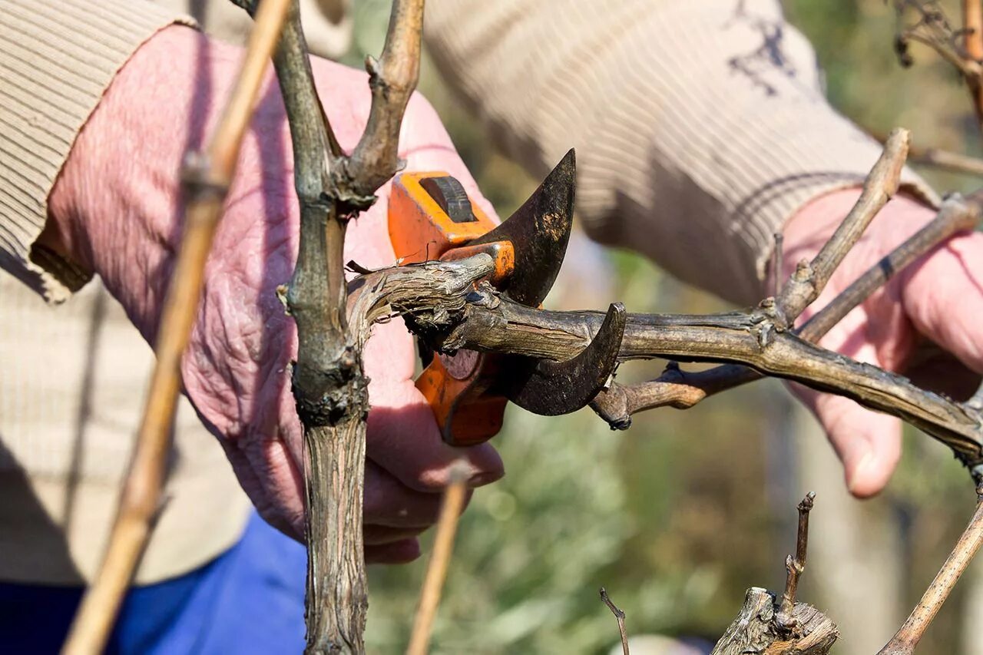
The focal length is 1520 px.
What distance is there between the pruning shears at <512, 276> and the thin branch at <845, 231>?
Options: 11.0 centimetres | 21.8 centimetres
11.0 centimetres

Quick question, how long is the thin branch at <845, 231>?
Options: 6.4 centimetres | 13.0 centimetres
6.4 centimetres

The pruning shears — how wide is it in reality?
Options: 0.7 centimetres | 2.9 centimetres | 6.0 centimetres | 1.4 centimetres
6.0 centimetres

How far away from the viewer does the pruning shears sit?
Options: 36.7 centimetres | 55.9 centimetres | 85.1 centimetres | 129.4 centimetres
36.7 centimetres

